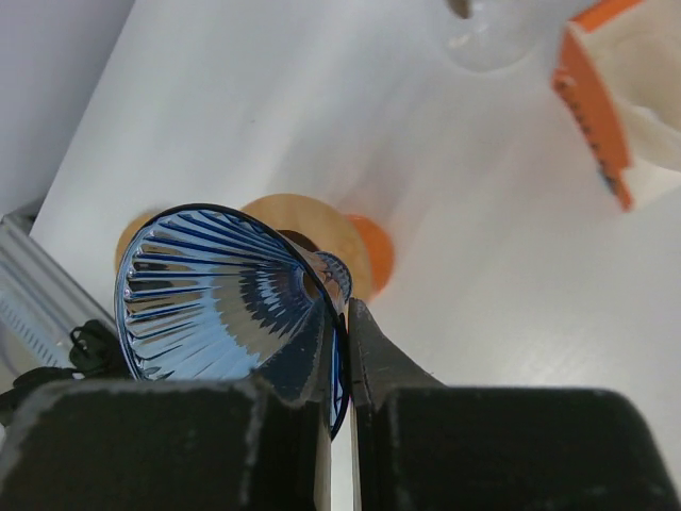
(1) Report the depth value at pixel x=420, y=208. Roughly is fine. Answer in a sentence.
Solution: Pixel x=420, y=208 sits about 39 cm away.
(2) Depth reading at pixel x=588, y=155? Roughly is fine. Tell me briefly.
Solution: 35 cm from the camera.
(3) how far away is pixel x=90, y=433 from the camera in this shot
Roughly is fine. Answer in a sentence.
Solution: It's 3 cm away.
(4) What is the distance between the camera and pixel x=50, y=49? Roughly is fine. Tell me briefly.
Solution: 49 cm from the camera.
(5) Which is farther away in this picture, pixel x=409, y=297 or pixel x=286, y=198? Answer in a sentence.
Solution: Pixel x=409, y=297 is further.
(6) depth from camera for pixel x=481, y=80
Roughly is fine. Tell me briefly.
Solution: Roughly 37 cm from the viewpoint.
